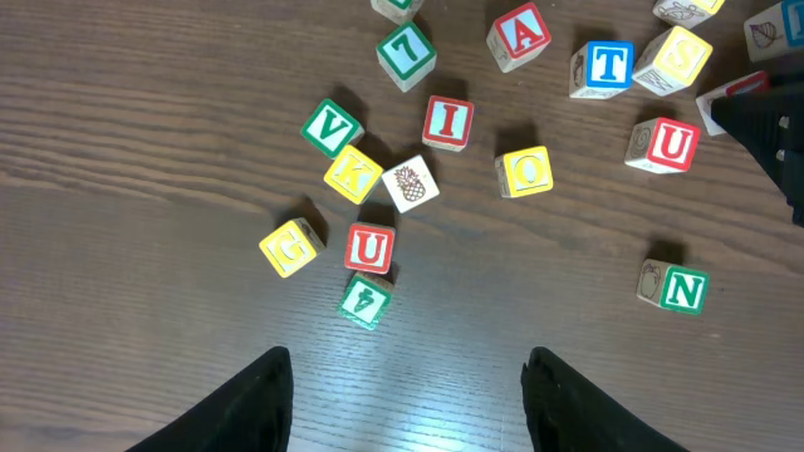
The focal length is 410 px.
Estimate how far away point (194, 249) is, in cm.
31.2
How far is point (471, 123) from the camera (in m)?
0.301
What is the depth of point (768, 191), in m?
0.301
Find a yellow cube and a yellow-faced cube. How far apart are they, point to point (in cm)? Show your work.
Yellow cube: pixel (292, 246), depth: about 27.9 cm
Yellow-faced cube: pixel (353, 175), depth: about 27.5 cm
Offset in the image plane: about 6.4 cm
Depth offset = 27.9 - 27.5 = 0.4 cm
Distance = sqrt(offset in the image plane^2 + depth offset^2) = sqrt(6.4^2 + 0.4^2) = 6.4 cm
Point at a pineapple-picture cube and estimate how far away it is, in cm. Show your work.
Pixel: (408, 180)
Opposite edges: (390, 194), (430, 174)
Size in the image = sqrt((430 - 390)^2 + (194 - 174)^2) = 45 px
True size: about 3.0 cm
Depth = focal length * true size / size in the image = 410 * 3.0 / 45 = 27.3 cm
